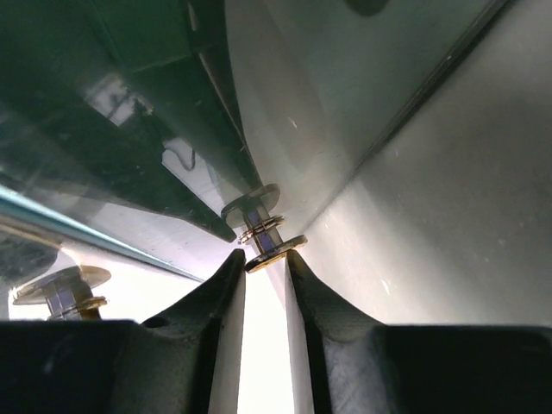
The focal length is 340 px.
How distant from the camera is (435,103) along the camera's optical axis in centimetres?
8.4

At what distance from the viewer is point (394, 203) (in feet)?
0.39

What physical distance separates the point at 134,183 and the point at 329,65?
0.05 metres

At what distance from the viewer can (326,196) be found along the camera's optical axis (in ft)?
0.54

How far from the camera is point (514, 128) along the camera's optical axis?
0.215ft

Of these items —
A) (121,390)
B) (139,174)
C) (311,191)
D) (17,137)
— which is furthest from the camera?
(311,191)

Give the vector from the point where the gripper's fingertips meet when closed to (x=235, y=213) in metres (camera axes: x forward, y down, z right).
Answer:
(-0.023, -0.019, -0.011)

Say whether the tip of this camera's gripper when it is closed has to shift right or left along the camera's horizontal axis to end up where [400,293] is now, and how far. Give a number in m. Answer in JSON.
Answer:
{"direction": "right", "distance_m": 0.058}

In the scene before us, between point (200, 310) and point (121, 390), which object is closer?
point (121, 390)

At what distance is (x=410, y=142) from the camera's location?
9.9 cm

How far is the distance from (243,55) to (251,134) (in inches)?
1.01

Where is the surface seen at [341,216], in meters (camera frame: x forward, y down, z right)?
(0.174, 0.004, 0.034)

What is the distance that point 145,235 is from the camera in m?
0.11

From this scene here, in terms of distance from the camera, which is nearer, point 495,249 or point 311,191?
point 495,249

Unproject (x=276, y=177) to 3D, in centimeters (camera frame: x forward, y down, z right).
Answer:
(11.3, -1.1, 0.0)

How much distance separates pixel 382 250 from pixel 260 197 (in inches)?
2.36

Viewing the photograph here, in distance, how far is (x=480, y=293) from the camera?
9.7 cm

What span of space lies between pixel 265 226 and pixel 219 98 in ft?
0.26

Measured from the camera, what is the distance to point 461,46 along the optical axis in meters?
0.07

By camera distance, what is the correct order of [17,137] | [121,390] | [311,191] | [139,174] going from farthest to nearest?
[311,191]
[139,174]
[17,137]
[121,390]

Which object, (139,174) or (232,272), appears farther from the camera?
(232,272)

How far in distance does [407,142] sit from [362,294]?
0.383 ft

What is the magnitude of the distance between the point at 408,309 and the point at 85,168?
13.5cm

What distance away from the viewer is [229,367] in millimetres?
73

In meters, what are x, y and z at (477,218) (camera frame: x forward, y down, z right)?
(0.085, 0.002, 0.051)

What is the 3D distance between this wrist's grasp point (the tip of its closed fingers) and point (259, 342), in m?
0.74

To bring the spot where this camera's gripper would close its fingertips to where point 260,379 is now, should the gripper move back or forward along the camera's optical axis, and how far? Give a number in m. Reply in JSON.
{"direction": "forward", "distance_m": 0.670}
